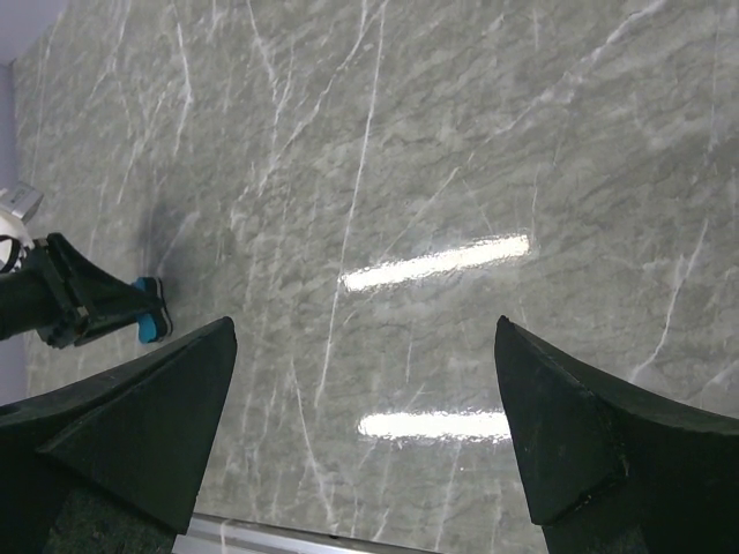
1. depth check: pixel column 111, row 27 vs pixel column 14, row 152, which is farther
Pixel column 14, row 152
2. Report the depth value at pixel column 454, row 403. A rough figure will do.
31 centimeters
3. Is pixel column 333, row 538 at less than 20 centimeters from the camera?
No
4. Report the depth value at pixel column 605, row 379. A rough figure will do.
9 centimeters
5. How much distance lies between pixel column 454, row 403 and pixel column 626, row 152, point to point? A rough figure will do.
19 centimeters
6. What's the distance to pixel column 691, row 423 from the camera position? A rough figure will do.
7 centimeters
